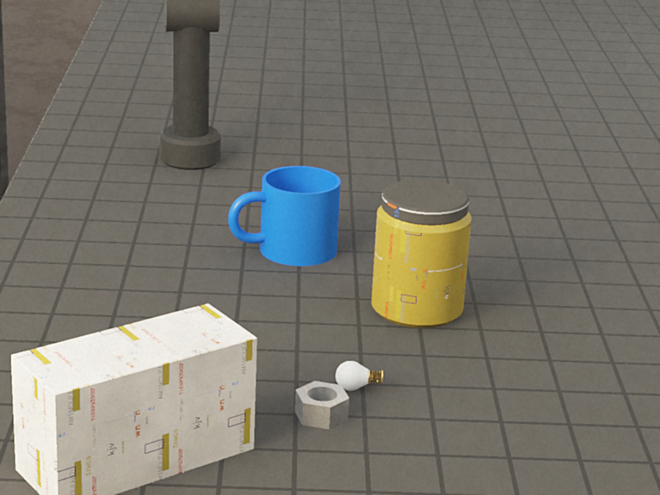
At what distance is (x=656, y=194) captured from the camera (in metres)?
1.738

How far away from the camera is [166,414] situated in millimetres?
1121

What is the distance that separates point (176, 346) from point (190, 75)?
2.097ft

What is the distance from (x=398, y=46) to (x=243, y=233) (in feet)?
2.665

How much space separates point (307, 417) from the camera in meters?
1.221

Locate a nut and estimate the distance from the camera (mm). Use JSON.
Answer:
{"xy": [322, 405], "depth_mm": 1214}

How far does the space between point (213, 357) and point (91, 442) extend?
0.358ft

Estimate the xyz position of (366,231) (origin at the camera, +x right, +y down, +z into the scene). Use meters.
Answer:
(0.038, -0.017, 1.599)

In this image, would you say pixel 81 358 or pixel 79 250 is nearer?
pixel 81 358

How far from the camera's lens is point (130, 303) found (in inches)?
55.73

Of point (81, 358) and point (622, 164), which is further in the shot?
point (622, 164)

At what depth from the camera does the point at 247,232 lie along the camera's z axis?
5.192ft

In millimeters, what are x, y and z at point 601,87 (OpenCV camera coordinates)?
(375, -222, 2110)

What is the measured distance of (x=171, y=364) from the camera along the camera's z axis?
1.107 m

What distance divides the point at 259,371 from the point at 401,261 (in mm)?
168

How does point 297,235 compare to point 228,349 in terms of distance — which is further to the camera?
point 297,235

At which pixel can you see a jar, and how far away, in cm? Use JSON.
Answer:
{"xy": [421, 253], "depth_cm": 135.9}

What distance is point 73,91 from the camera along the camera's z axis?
198.6cm

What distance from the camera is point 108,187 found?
5.509ft
